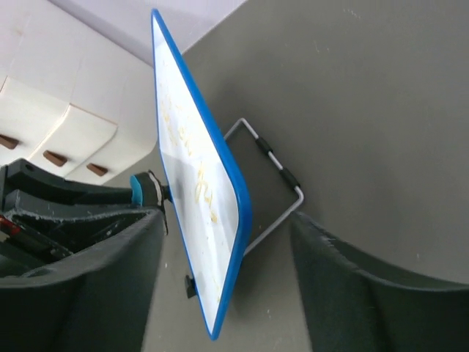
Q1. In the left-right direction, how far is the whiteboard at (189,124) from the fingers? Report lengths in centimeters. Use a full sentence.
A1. The lateral move that lines the hand up with the whiteboard at (189,124) is 3.1 cm left.

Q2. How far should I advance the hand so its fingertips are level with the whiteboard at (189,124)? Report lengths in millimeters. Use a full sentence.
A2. Depth-wise, along the approach, the whiteboard at (189,124) lies in front of the fingers by 95 mm.

